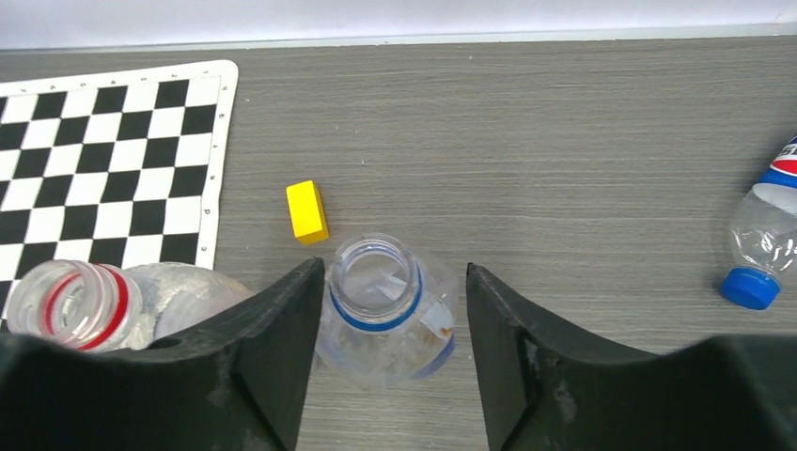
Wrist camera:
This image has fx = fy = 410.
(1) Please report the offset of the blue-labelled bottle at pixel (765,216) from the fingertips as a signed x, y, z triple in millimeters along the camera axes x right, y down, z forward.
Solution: (312, -26, 192)
